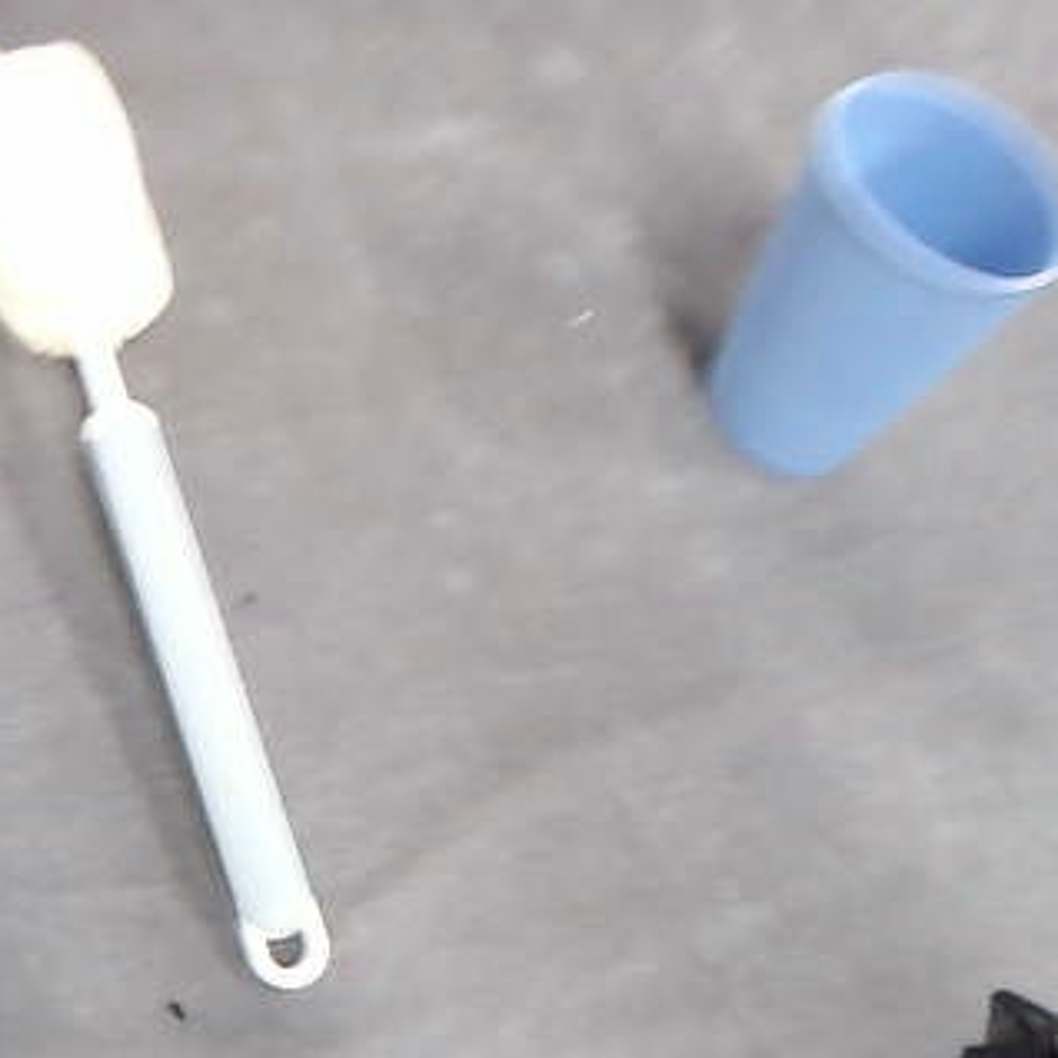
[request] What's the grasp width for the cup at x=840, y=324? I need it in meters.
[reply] approximately 0.069 m
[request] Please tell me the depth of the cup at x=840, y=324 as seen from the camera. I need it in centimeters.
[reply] approximately 43.6 cm
